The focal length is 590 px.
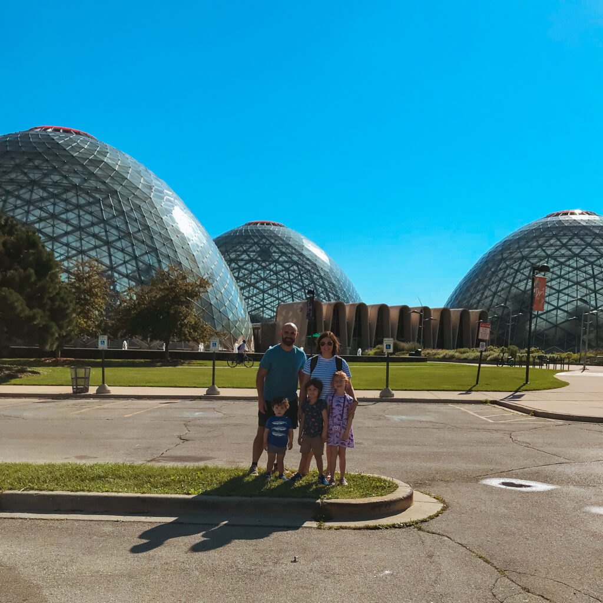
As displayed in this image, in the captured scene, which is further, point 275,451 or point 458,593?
point 275,451

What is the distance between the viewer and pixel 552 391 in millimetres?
22453

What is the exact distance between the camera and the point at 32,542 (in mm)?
5332

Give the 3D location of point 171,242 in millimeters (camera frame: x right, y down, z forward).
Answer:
(-12179, -5496, 55406)

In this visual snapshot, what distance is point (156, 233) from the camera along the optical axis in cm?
5506

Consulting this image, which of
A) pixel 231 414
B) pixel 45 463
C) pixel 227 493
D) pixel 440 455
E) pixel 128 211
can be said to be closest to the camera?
pixel 227 493

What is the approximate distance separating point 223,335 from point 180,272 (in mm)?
9635

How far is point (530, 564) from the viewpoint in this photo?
4.86m

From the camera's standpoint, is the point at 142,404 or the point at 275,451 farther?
the point at 142,404

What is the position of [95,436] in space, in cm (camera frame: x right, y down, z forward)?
(-402, 262, 1149)

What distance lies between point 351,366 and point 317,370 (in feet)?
115

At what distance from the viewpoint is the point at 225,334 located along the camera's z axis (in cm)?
5381

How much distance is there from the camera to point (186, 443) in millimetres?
10828

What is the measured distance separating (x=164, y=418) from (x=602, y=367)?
2104 inches

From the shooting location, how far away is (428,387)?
79.7 ft

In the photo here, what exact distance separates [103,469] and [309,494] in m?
2.84

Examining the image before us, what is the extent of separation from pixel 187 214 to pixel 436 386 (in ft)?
142

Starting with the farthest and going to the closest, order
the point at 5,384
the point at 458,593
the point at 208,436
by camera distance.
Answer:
1. the point at 5,384
2. the point at 208,436
3. the point at 458,593

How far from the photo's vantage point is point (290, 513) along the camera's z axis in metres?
6.26

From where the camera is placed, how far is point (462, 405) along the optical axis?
18812 mm

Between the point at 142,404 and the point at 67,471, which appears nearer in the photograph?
the point at 67,471

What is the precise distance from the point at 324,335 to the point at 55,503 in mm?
3599

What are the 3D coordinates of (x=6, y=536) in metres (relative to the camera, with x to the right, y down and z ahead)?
(-2.74, 2.18, 5.47)
